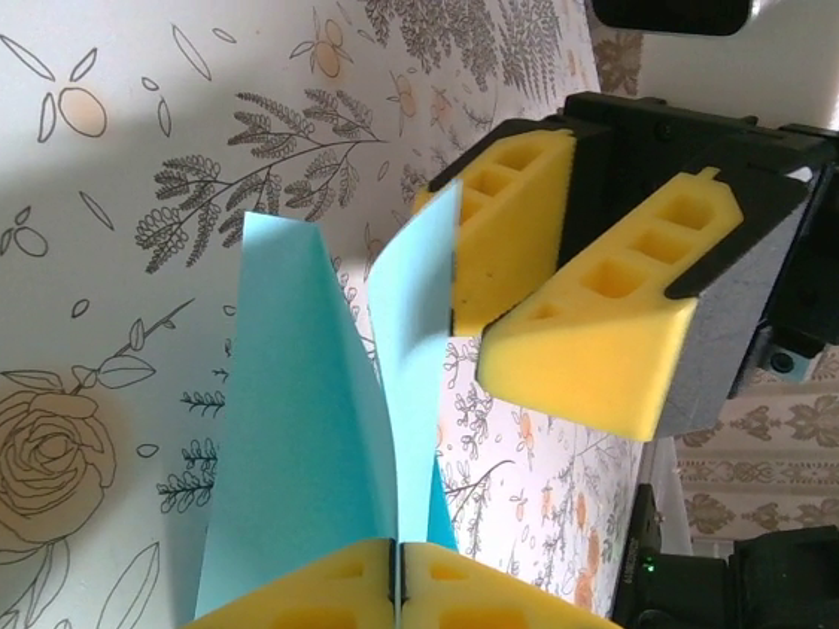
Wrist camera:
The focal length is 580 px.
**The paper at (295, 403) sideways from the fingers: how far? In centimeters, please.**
Left: 2.0 cm.

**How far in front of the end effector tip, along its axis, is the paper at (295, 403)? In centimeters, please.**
Roughly 3.3 cm.

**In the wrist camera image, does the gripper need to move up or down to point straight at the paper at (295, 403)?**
Up.

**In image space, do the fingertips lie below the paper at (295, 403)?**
Yes.

